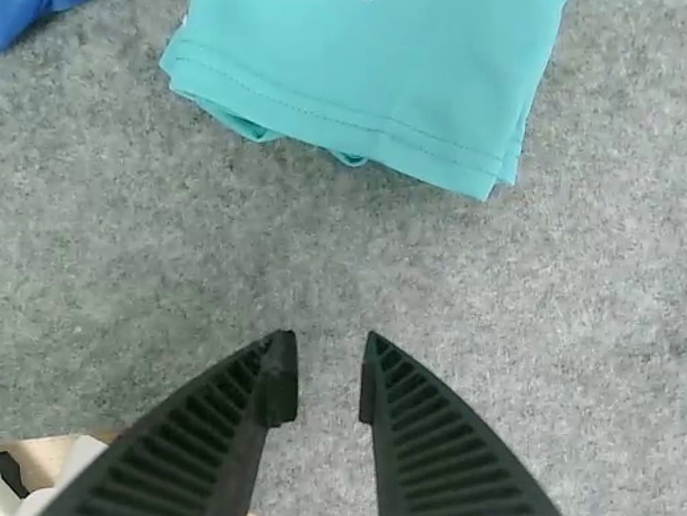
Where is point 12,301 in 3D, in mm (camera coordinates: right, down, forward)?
(-126, 16, 226)

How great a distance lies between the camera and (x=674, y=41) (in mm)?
277

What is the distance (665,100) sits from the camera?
28.0 centimetres

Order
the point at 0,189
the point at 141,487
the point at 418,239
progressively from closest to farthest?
1. the point at 141,487
2. the point at 0,189
3. the point at 418,239

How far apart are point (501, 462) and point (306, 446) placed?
0.591 ft

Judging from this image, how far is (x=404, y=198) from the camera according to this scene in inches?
10.11

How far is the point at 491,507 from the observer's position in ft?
0.276

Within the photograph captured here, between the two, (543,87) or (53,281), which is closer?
(53,281)

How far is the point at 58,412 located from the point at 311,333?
0.342ft

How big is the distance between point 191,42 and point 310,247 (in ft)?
0.302

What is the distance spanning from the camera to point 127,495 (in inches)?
3.30

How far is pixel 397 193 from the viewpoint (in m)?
0.256

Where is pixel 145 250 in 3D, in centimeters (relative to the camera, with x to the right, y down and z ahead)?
(-7.8, -0.3, 23.4)

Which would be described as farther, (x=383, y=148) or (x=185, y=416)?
(x=383, y=148)

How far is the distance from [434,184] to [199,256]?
0.098 meters

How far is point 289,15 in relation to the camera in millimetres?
214

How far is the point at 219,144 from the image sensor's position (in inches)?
9.29

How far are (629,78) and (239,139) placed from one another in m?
0.181

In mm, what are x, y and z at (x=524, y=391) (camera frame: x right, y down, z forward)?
(86, 63, 283)

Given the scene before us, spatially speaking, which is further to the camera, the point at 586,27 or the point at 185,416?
the point at 586,27

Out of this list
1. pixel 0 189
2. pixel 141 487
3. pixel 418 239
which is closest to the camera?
pixel 141 487

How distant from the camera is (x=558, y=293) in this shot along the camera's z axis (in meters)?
0.281

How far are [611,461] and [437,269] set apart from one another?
0.137 m
